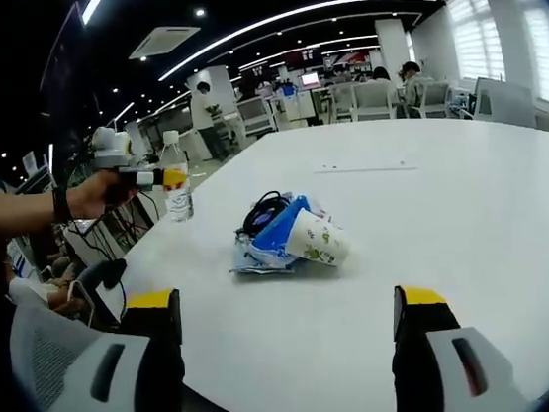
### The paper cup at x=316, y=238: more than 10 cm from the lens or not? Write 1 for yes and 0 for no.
1

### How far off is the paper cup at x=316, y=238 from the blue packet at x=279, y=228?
8.5 cm

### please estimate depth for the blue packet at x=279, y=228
33.8 cm

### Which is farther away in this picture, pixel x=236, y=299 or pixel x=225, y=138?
pixel x=225, y=138

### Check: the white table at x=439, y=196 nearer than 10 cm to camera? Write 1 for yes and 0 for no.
0

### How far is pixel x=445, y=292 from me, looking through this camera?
18.1 cm

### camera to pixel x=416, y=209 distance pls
32.6 cm

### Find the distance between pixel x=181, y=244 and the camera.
46.3 cm

